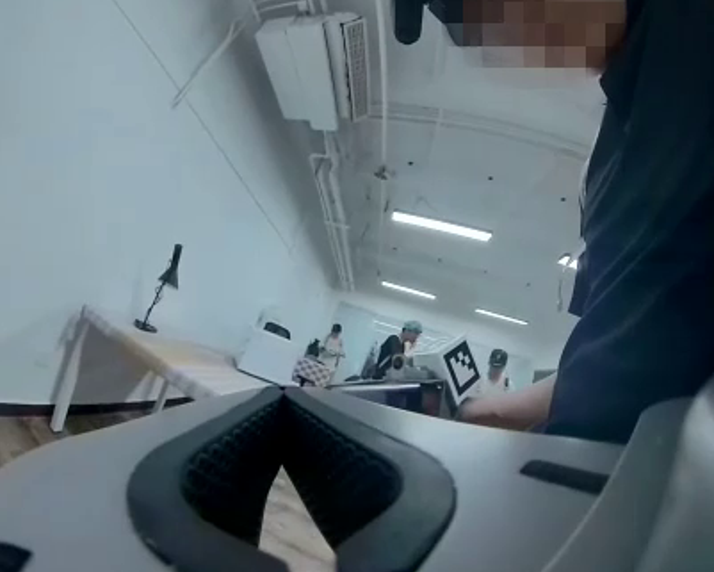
Question: Which is the more distant of pixel (98, 367) and pixel (454, 139)?
Answer: pixel (454, 139)

Question: Is pixel (230, 66) in excess of 0.71 m from the lens?
Answer: yep

Question: How much is the distance from pixel (470, 132) to pixel (230, 66)? Roughly is fine.
Answer: 2.5 m

Question: Which is the more faraway one, pixel (207, 268) or pixel (470, 132)?
Answer: pixel (470, 132)

Question: Estimate depth: pixel (417, 269). Roughly is fine.
Answer: 6.5 m

Question: What's the distance to pixel (243, 107) from the camera position? Roughly is fine.
Answer: 1.8 m

Question: How far apart are pixel (454, 139) and pixel (417, 269) in real space, point to point? Roughly is fine.
Answer: 3.8 m

